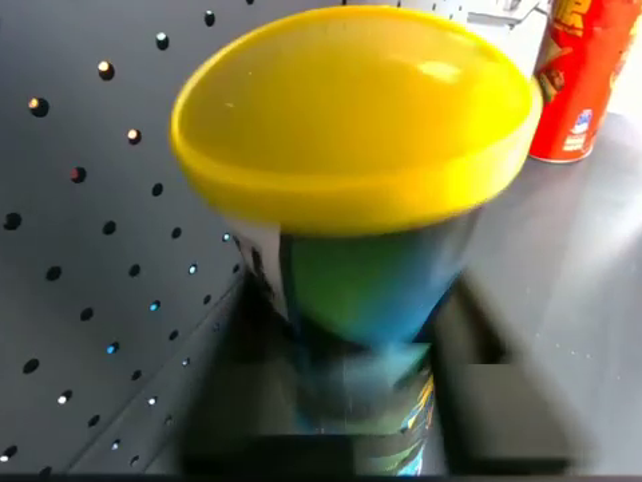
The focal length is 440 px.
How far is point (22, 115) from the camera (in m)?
0.12
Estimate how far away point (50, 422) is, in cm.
16.4
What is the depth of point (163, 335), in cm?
20.4
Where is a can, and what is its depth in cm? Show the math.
Pixel: (593, 26)
Opposite edges: (537, 64), (613, 86)
Span in pixels = √((613 - 537)² + (86 - 64)²) = 79 px
Real span ≈ 5.6 cm
Distance from the camera = focal length · real span / span in pixels = 440 · 5.6 / 79 = 31.2 cm
